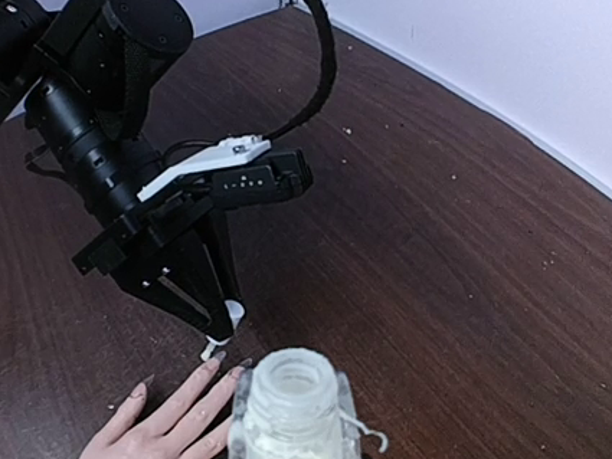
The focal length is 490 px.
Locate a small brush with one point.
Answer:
(209, 350)

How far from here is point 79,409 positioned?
0.35 meters

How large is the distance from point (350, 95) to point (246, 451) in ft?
1.96

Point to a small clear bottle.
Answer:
[290, 451]

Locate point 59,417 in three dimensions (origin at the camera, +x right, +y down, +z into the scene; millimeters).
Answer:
(-200, 157, 346)

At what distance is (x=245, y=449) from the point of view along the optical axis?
7.0 cm

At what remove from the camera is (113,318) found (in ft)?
1.35

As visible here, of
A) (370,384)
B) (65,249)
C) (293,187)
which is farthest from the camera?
(65,249)

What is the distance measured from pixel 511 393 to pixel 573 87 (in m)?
0.37

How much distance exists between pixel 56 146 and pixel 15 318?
22.9 centimetres

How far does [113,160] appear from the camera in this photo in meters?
0.27

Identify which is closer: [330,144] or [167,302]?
[167,302]

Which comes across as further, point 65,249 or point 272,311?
point 65,249

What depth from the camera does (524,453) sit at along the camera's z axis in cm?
32.0

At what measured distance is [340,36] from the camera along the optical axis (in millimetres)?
746

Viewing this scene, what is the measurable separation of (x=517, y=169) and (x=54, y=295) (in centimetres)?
51.5

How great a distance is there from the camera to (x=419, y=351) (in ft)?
1.26

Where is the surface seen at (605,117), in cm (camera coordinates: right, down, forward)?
(35.0, -12.8, 48.7)

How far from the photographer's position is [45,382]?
1.200 ft
